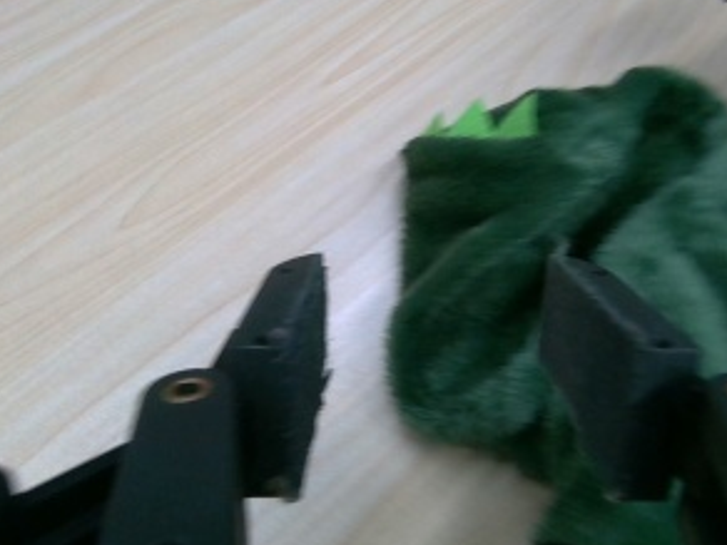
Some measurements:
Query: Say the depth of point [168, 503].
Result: I'd estimate 0.053 meters.
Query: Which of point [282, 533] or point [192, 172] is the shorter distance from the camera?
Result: It's point [282, 533].
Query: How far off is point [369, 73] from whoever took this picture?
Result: 0.232 meters or so.
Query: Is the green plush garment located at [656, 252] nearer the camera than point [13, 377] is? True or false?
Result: True
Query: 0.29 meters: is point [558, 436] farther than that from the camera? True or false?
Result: False
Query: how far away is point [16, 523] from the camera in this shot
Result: Estimated at 0.059 meters.
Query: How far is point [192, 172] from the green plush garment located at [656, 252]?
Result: approx 0.163 meters
